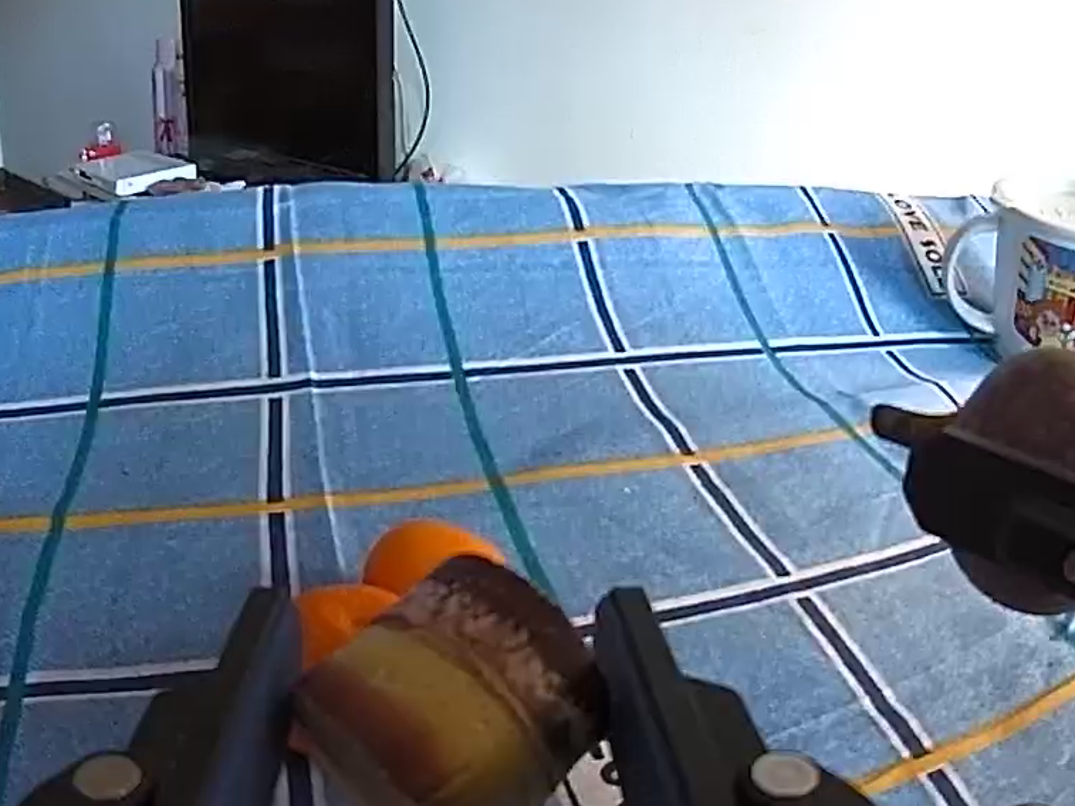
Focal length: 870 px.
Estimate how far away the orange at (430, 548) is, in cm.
23.7
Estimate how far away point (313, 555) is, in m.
0.270
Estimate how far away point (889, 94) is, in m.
1.088
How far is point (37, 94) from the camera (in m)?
3.395
